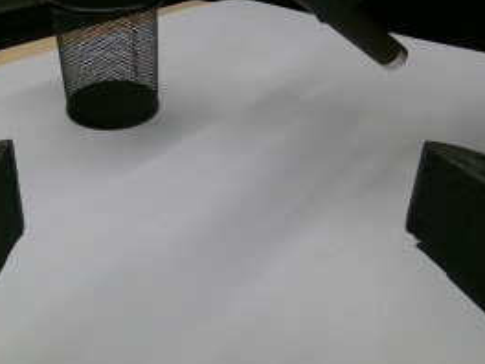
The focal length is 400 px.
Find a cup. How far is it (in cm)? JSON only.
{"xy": [103, 11], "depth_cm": 27.4}
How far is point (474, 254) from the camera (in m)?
0.077
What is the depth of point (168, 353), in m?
0.179
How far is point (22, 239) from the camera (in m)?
0.231
